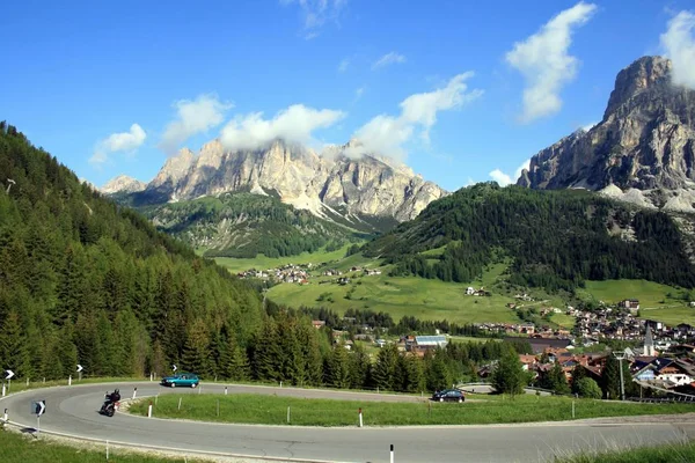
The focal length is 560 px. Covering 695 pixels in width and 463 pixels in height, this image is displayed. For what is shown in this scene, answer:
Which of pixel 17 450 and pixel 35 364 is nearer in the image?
pixel 17 450

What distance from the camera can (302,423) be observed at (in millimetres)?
39406

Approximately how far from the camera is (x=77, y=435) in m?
35.3

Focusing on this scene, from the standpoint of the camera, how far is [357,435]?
3466 centimetres

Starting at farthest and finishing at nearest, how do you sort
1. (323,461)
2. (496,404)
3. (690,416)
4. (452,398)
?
(452,398), (496,404), (690,416), (323,461)

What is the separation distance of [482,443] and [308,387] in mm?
47956

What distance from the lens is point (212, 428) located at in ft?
125

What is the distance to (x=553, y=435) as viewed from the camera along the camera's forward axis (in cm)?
3375

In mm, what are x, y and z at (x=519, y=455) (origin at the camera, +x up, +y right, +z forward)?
(-11475, 8806, 28453)

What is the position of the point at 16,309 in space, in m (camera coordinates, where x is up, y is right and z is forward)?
(-10.85, -45.89, 77.12)

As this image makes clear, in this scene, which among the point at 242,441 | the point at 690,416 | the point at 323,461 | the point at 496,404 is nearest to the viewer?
the point at 323,461

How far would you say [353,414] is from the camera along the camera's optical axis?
1671 inches

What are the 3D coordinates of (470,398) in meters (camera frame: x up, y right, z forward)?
(-21.98, 16.20, 73.00)

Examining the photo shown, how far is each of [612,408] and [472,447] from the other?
19.4m

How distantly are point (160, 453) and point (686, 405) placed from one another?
129ft

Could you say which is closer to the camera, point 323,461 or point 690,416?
point 323,461

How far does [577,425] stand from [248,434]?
21.9m

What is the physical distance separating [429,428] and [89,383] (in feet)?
145

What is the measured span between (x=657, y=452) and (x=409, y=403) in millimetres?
39215

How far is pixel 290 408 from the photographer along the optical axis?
46.7 m

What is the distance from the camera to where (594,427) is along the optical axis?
36.4 m

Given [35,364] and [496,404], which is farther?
[35,364]

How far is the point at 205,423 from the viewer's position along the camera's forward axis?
4038 centimetres
